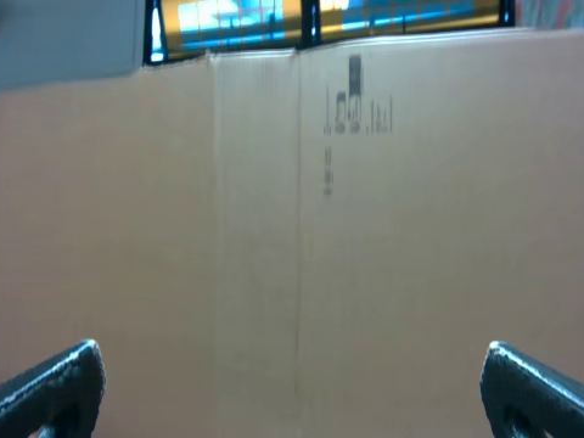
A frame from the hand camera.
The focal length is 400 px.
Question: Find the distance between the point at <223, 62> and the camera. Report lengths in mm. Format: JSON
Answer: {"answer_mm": 689}

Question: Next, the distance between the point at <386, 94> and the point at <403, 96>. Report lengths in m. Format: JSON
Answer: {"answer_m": 0.026}

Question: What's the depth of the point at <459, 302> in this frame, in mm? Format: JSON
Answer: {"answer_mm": 593}

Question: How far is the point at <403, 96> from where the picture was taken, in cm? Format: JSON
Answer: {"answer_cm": 61.0}

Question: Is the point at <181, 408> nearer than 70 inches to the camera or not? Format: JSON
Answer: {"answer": true}

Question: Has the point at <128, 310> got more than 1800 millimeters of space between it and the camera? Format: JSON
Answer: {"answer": false}

